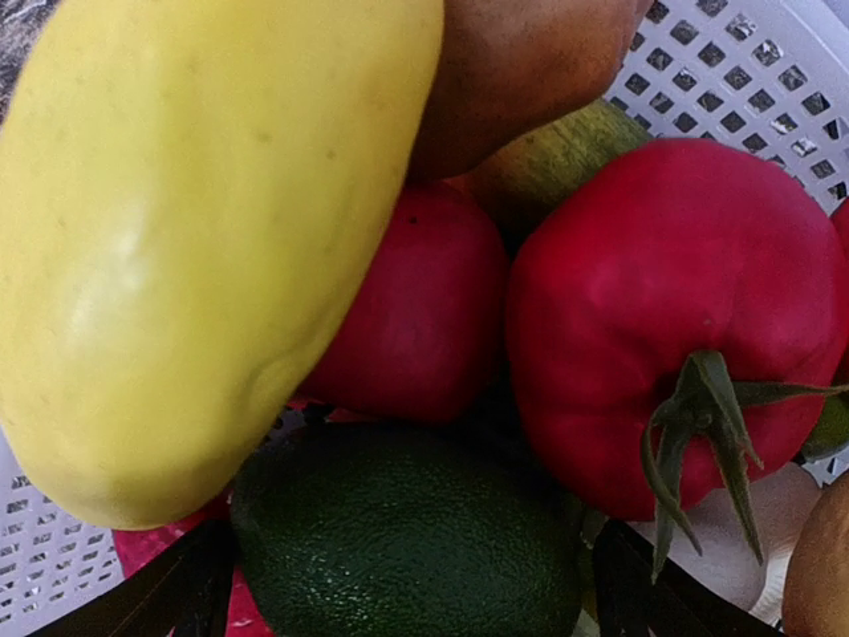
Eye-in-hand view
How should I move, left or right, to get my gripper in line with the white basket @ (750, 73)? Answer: right
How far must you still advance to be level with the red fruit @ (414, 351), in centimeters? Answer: around 2.1 centimeters
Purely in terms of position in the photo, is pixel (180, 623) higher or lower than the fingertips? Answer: lower
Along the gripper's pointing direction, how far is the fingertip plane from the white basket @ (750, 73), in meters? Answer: around 0.050 meters
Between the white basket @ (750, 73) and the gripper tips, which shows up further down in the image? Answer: the gripper tips
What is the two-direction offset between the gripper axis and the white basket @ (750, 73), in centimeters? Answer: 9.5 centimeters right, 11.1 centimeters up
